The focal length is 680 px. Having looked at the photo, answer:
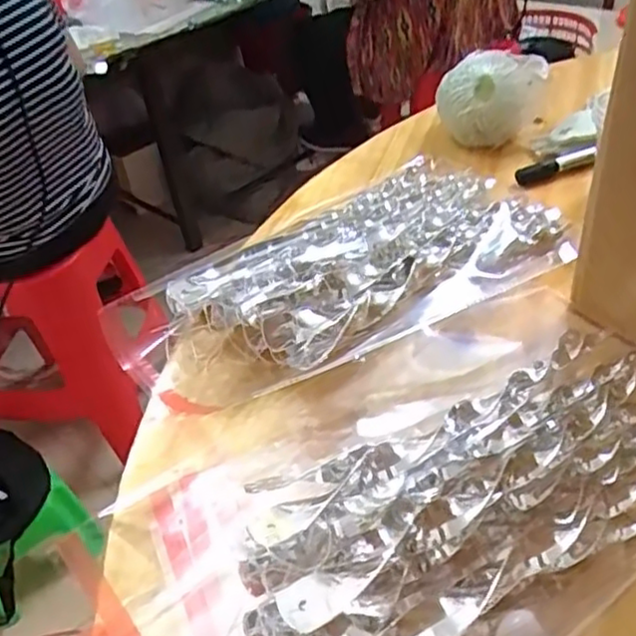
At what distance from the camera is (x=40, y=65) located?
3.325 feet

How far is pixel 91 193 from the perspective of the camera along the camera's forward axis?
119.4cm

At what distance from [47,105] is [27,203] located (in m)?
0.161

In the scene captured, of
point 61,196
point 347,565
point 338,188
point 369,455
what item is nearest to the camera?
point 347,565

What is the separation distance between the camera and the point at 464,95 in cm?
74.3

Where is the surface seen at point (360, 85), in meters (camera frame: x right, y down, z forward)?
(0.121, -0.664, 1.942)

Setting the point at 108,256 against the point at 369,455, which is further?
the point at 108,256

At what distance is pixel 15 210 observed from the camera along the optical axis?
1.090 m

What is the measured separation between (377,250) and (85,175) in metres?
0.805

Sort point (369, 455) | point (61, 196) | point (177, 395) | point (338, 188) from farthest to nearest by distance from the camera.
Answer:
1. point (61, 196)
2. point (338, 188)
3. point (177, 395)
4. point (369, 455)

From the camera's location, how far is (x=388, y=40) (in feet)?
6.084

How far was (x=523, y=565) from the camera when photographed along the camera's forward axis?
0.341 m

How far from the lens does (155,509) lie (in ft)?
1.359

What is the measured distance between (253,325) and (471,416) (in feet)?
0.561

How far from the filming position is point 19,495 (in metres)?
1.147

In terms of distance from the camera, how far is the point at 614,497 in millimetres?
374

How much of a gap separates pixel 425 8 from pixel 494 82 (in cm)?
121.9

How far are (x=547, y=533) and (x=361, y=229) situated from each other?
270 mm

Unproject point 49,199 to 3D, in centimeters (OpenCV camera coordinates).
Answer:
(-45.0, -19.8, 114.0)

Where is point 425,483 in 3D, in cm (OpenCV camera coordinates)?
(6.0, 9.3, 38.1)

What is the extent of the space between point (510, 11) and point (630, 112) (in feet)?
5.681

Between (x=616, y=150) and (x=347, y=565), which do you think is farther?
(x=616, y=150)

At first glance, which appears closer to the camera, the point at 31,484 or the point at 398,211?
the point at 398,211
